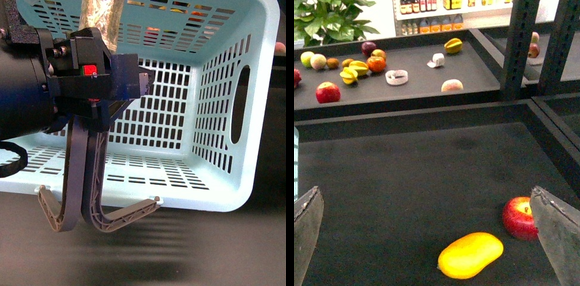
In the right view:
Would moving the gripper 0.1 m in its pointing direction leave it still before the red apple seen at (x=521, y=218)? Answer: yes
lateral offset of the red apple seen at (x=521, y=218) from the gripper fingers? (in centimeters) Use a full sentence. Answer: Measured left/right from the fingertips, the red apple seen at (x=521, y=218) sits 21.2 cm to the right.
